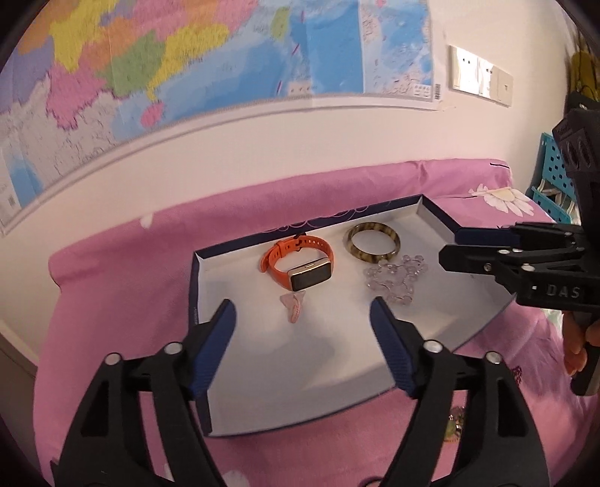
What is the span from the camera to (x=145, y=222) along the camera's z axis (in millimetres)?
273

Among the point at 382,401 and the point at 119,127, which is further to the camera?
the point at 119,127

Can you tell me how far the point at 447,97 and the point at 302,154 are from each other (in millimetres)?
285

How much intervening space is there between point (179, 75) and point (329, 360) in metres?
0.336

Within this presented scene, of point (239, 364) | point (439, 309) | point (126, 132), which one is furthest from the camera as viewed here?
point (126, 132)

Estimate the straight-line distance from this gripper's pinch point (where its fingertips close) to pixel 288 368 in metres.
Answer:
0.074

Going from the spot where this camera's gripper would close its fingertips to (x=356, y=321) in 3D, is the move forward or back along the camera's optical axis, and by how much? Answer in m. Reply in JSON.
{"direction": "forward", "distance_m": 0.059}

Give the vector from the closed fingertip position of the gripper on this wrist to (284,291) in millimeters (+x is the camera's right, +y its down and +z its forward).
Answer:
(-17, 14, 89)

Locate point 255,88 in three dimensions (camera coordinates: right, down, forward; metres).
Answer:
(-0.056, -0.184, 0.230)

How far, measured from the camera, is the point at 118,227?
0.878 ft

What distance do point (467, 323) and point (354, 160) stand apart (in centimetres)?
26.6

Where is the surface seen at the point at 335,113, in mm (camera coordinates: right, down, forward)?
(45, -173, 275)

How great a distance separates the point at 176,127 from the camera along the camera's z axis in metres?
0.230

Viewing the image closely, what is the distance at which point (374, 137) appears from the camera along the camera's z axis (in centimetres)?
30.9

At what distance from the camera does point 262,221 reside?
1.032 ft

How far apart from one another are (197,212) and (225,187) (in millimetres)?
52

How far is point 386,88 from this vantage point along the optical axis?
26.2 cm

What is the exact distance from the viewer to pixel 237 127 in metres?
0.255

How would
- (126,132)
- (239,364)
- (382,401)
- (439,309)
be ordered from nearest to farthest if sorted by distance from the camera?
(382,401)
(239,364)
(439,309)
(126,132)

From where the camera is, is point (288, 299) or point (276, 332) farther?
point (288, 299)

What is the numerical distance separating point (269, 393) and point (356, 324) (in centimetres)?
9.4

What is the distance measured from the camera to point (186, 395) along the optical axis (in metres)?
0.054

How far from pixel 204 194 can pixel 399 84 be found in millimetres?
328

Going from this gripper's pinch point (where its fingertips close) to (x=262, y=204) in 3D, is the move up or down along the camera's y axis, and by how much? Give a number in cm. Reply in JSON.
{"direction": "up", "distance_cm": 8.5}

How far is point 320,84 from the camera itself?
244 mm

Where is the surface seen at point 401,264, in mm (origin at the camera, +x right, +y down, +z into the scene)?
(107, 25, 232)

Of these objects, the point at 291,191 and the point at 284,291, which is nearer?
the point at 284,291
